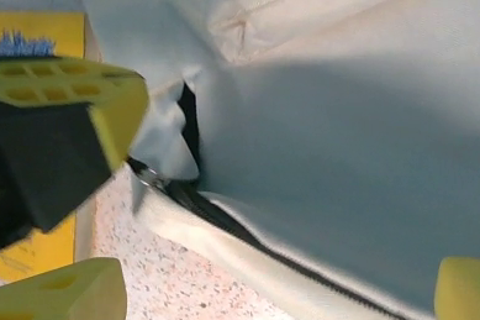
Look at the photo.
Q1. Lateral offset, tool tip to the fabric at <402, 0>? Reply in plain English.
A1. Lining my fingers up with the fabric at <402, 0> takes a sideways move of 57 mm to the right.

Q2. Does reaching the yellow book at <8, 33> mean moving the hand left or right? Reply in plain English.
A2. To center on the yellow book at <8, 33>, the arm must translate left.

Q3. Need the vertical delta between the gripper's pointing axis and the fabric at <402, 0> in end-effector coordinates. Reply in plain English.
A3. In end-effector coordinates, the vertical delta from the gripper's pointing axis to the fabric at <402, 0> is 17 mm up.

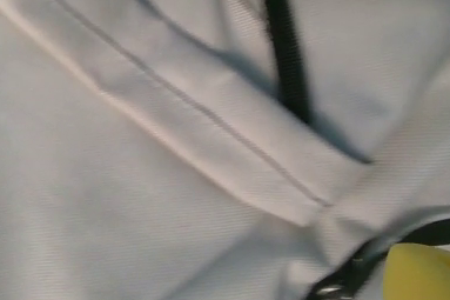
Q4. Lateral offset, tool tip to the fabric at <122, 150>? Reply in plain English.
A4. Lining my fingers up with the fabric at <122, 150> takes a sideways move of 24 mm to the left.

